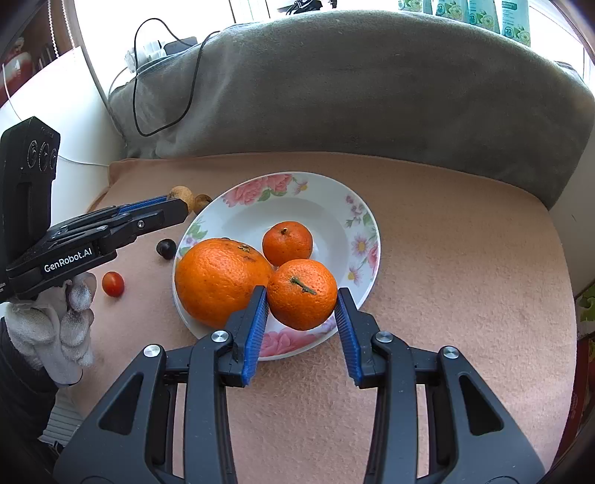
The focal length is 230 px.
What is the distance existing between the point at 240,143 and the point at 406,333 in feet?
0.93

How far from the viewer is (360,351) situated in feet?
0.23

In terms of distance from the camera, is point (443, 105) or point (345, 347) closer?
point (345, 347)

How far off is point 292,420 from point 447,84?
304 mm

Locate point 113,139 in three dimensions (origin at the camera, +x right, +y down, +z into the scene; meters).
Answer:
(-0.451, -0.233, 0.384)

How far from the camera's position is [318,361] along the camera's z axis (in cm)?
14.3

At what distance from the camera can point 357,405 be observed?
0.383 feet

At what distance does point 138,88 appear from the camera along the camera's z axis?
248 mm

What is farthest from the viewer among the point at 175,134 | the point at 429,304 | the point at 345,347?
the point at 175,134

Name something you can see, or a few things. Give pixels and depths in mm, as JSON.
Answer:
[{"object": "dark cherry", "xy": [166, 249], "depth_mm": 227}, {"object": "small mandarin", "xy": [287, 242], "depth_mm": 173}, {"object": "small red tomato", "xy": [112, 283], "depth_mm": 200}, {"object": "floral white plate", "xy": [334, 200], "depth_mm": 205}]

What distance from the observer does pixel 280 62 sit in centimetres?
18.3

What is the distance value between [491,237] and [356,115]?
0.617 feet

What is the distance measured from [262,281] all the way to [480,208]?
8.98 inches

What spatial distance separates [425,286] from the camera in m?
0.16

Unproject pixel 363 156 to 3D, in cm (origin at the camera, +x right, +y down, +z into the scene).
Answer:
(7.6, -9.4, 25.6)

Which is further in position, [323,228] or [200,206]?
[200,206]

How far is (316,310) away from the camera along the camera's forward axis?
10.0 centimetres

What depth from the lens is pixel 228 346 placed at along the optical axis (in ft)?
0.23
